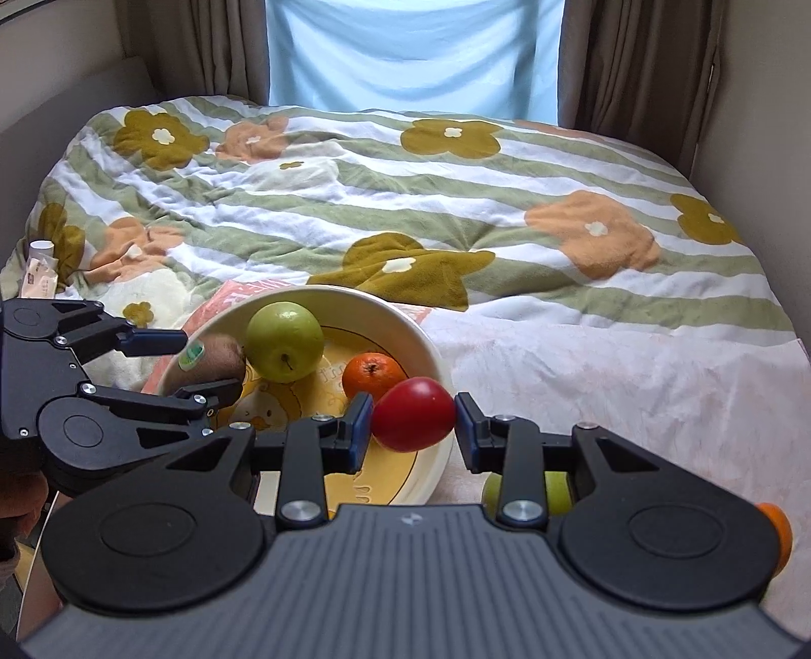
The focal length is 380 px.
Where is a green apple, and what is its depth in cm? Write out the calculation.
Location: (283, 337)
Opposite edges: (265, 306), (301, 377)
Apparent size = sqrt((301 - 265)**2 + (377 - 306)**2) = 80 px
True size ~ 5.3 cm
Distance = focal length * true size / apparent size = 380 * 5.3 / 80 = 25.2 cm
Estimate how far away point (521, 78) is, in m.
1.186
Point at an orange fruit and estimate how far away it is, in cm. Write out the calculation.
Location: (373, 374)
Opposite edges: (345, 394), (392, 358)
Apparent size = sqrt((392 - 345)**2 + (394 - 358)**2) = 59 px
True size ~ 3.8 cm
Distance = focal length * true size / apparent size = 380 * 3.8 / 59 = 24.5 cm
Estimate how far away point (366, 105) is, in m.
1.319
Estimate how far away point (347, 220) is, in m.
0.723
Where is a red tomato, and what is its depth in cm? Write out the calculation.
Location: (415, 415)
Opposite edges: (381, 444), (443, 389)
Apparent size = sqrt((443 - 381)**2 + (444 - 389)**2) = 83 px
True size ~ 3.0 cm
Distance = focal length * true size / apparent size = 380 * 3.0 / 83 = 13.7 cm
